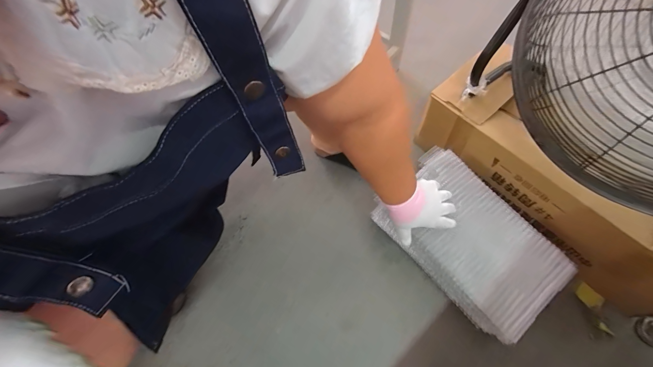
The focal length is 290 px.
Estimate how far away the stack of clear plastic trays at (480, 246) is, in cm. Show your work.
Opposite edges: (418, 159), (562, 288)
Actual span ≈ 40.3 cm
Span in pixels = sqrt((562 - 418)^2 + (288 - 159)^2) = 193 px
Depth = focal length * actual span / span in pixels = 290 * 40.3 / 193 = 60.6 cm
